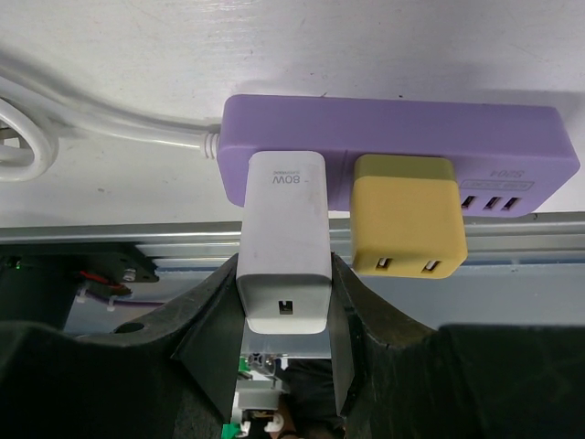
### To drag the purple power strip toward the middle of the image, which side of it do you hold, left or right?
left

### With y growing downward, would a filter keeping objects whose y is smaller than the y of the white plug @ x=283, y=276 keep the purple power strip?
yes

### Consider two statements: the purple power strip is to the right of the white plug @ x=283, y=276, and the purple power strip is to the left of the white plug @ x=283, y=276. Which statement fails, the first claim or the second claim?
the second claim

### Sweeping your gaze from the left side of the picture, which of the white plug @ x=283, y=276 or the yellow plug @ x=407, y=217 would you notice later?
the yellow plug

